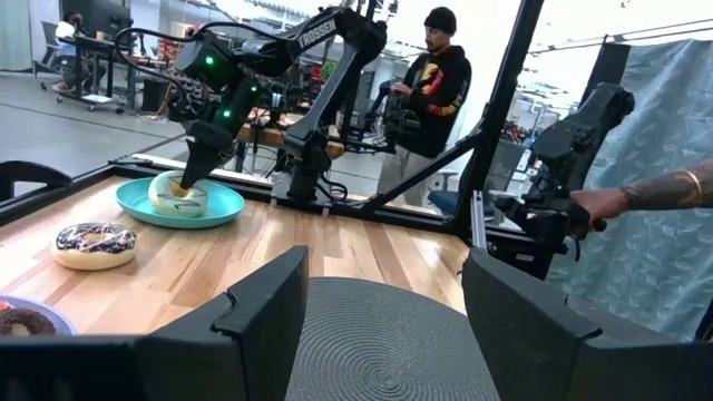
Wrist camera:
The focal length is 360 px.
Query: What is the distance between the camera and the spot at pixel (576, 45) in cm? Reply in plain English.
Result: That's 325.0cm.
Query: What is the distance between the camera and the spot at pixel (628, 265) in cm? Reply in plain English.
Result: That's 173.7cm.
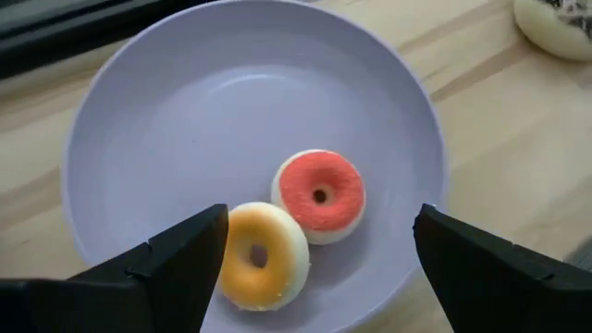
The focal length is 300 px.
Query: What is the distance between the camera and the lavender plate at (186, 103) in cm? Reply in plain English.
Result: That's 18.3cm.
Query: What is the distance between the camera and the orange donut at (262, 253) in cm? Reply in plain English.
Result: That's 14.3cm.
